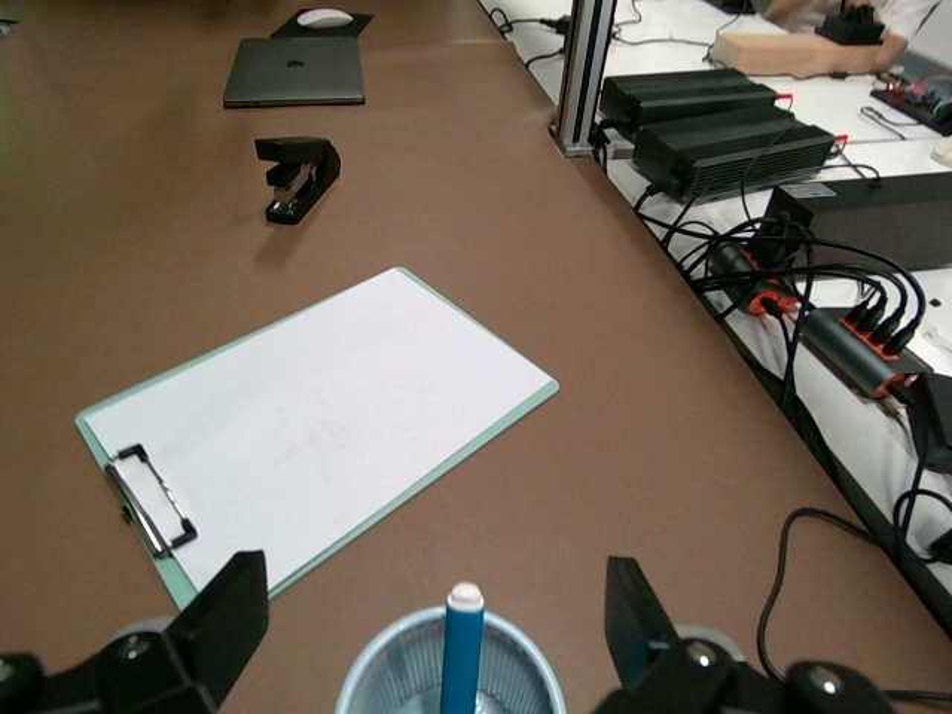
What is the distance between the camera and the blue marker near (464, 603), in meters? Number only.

0.23

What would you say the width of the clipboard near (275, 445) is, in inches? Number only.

12

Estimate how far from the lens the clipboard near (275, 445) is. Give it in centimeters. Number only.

42

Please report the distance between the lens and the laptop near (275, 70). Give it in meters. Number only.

0.95

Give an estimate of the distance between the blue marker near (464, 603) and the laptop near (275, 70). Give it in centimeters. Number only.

98

